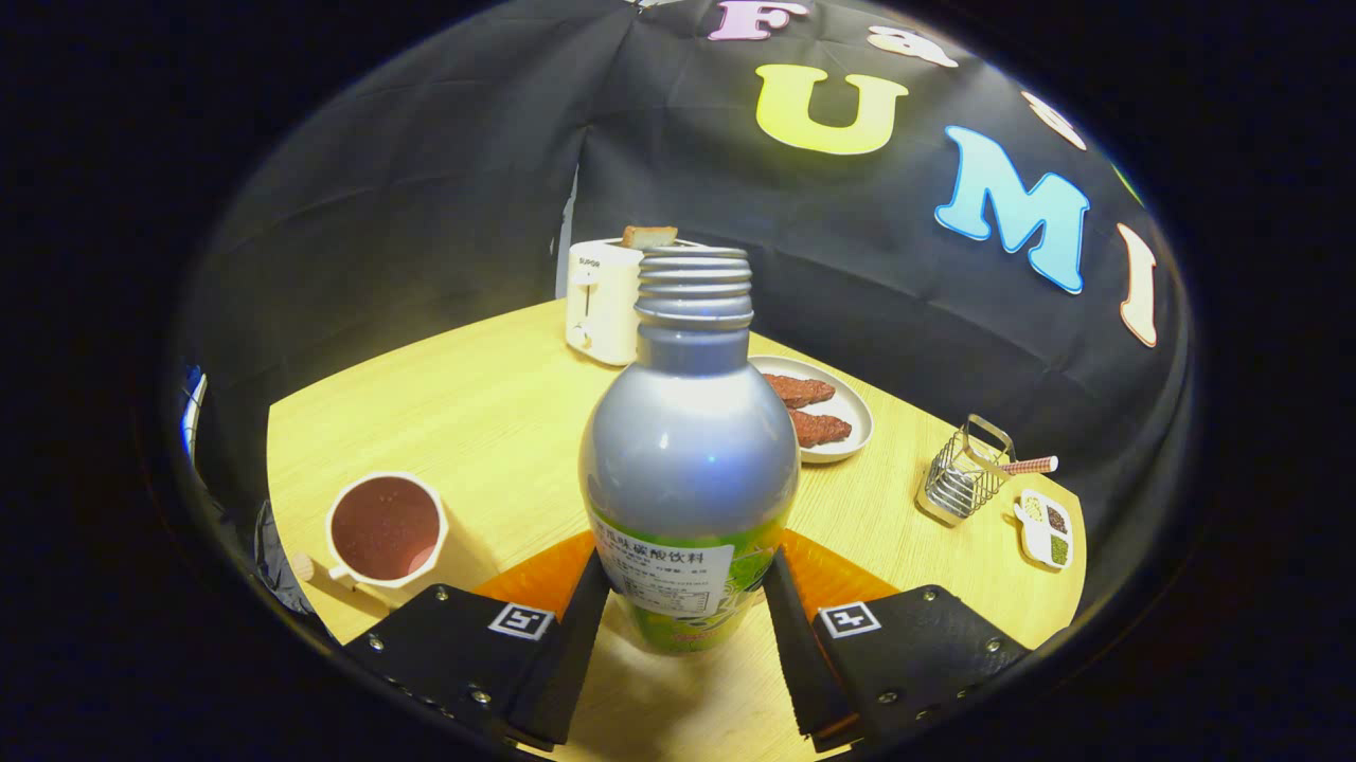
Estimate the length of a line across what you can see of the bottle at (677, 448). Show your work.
Actual size ≈ 5.8 cm
Endpoints: (579, 473), (791, 420)
Size in the image = sqrt((791 - 579)^2 + (473 - 420)^2) = 219 px
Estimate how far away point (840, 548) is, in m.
0.257
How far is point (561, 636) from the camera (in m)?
0.065
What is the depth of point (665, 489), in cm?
7.5
